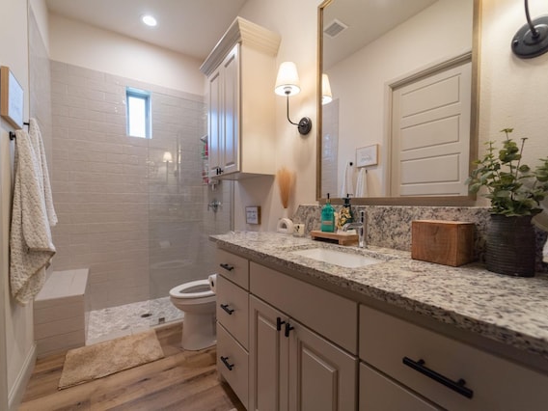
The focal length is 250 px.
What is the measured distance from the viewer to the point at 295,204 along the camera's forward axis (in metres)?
1.79

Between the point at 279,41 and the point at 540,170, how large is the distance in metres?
1.78

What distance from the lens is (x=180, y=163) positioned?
116 inches

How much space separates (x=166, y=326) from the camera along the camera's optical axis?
2210 mm

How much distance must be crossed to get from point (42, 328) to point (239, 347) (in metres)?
1.61

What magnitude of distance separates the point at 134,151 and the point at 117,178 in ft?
1.14

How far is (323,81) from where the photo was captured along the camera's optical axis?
1.56m

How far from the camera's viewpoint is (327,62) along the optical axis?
60.5 inches

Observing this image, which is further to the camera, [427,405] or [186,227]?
[186,227]

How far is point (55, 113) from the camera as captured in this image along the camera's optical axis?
231 centimetres

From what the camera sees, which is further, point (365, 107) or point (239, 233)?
point (239, 233)

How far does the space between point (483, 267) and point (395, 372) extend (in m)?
0.52

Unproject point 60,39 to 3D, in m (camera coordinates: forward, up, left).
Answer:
(2.30, 1.62, 2.10)

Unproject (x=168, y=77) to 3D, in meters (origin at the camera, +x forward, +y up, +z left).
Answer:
(2.88, 1.52, 1.27)

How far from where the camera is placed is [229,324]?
139cm

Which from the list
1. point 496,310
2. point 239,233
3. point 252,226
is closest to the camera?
point 496,310

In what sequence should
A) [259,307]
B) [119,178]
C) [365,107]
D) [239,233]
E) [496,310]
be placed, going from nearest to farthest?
[496,310]
[259,307]
[365,107]
[239,233]
[119,178]

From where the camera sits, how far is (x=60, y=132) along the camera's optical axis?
92.1 inches

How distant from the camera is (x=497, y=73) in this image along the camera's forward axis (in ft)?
3.05

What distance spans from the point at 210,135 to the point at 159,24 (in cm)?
129

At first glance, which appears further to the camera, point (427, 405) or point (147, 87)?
point (147, 87)

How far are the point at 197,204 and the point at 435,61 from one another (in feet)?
8.68

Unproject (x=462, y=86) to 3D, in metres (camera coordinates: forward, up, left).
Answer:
(1.02, 0.47, -0.74)
